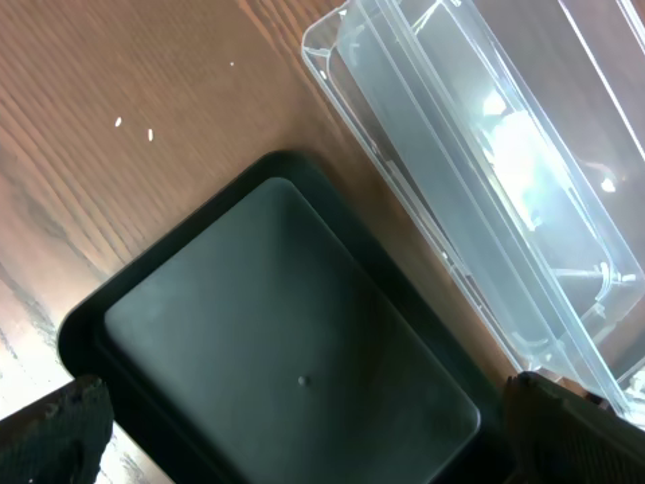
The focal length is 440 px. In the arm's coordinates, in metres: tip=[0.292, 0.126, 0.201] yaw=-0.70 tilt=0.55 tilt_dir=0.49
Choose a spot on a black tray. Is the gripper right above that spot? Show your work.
Black tray: pixel (270, 350)
Spot straight below the gripper: (234, 308)
Gap right in the image: about 0.025 m
Gap up in the image: about -0.028 m
Image right, in the arm's axes = (cos(yaw), sin(yaw)) = (cos(-0.70), sin(-0.70)) = (0.765, -0.644)
Image up, in the arm's axes = (-sin(yaw), cos(yaw)) = (0.644, 0.765)
Move = gap right * image right + gap up * image up = 0.025 * (0.765, -0.644) + (-0.028) * (0.644, 0.765) = (0.001, -0.038) m
Target = tip + move = (0.292, 0.126) + (0.001, -0.038) = (0.293, 0.088) m
Distance to move = sqrt(0.001^2 + (-0.038)^2) = 0.038 m
Lined up (within 0.02 m)? 0.038 >= 0.02, so no
